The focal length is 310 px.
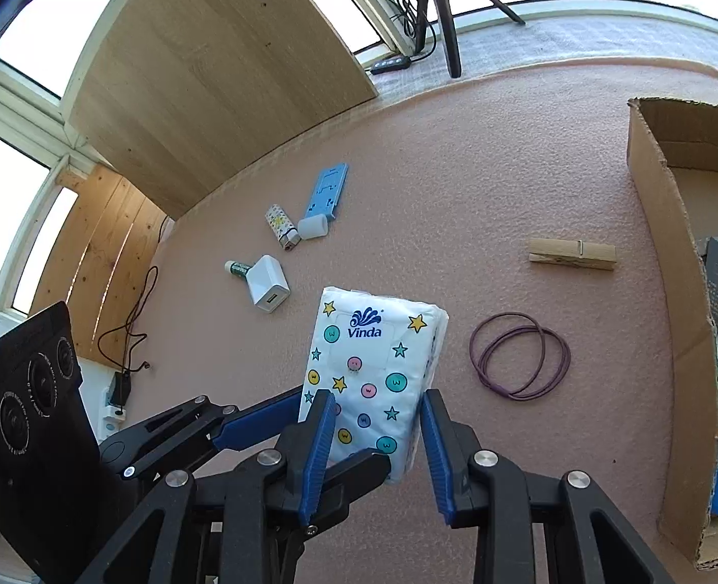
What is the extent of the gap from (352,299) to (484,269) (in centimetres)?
11.7

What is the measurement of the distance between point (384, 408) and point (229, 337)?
0.270 metres

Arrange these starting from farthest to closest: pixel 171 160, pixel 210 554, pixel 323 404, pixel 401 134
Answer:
pixel 171 160, pixel 401 134, pixel 323 404, pixel 210 554

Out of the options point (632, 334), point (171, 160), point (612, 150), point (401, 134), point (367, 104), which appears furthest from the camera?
point (171, 160)

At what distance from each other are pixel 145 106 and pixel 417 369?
614 mm

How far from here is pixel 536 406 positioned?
0.149m

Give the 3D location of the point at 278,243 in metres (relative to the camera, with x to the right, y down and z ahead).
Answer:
(-0.091, -0.056, 0.345)

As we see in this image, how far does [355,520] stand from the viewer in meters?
0.177

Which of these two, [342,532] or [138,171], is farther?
[138,171]

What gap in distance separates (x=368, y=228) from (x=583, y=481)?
0.814ft

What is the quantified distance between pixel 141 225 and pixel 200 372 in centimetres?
53.9

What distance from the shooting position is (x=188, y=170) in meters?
0.519

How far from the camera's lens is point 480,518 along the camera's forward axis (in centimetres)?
5.8

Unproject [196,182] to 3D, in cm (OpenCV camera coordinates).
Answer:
(-32.9, -22.5, 54.6)

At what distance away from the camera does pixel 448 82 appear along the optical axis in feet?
1.008

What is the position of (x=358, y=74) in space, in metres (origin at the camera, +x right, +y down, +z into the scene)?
(-0.005, -0.293, 0.348)

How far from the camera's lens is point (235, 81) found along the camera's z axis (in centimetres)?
36.5

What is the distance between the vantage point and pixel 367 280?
9.92 inches

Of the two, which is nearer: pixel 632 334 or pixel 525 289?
pixel 632 334

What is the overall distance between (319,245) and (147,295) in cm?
50.5

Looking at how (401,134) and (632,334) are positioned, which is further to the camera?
(401,134)

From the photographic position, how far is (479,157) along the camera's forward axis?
238mm

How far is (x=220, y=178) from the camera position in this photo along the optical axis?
1.751 ft
